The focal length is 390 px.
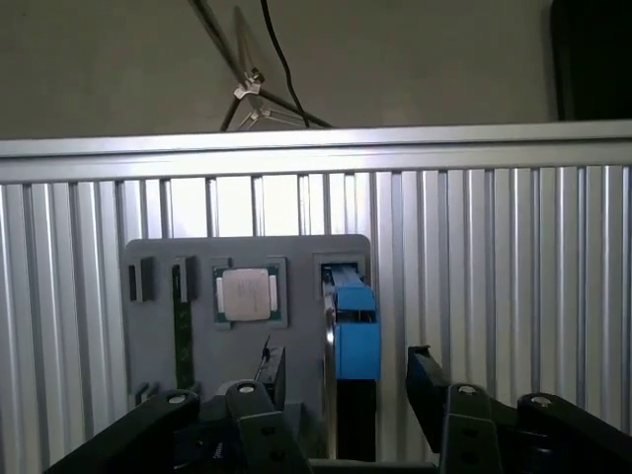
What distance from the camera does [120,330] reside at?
332mm

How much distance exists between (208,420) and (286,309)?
216 mm

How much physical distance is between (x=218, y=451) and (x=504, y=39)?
4.383 ft

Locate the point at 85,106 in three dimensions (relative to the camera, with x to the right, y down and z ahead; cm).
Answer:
(-65.7, -38.9, 110.5)

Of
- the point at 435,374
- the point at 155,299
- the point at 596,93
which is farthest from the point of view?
the point at 596,93

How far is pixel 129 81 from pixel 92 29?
191 mm

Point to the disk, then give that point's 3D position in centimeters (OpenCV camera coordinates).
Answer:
[355, 327], at (1.8, 4.0, 18.3)

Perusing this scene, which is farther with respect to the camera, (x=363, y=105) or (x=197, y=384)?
(x=363, y=105)

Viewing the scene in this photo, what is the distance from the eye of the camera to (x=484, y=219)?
0.34 m

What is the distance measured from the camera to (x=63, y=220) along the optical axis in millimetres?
335

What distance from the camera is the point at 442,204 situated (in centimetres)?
34.0

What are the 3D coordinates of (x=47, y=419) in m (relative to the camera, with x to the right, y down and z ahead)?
(-0.230, 0.152, 0.331)

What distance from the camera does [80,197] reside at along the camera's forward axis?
1.097ft

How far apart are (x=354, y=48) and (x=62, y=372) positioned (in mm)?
1078

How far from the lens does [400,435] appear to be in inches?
13.32

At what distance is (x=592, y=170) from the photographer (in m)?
0.34

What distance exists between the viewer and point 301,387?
1.058ft

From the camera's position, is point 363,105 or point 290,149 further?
point 363,105
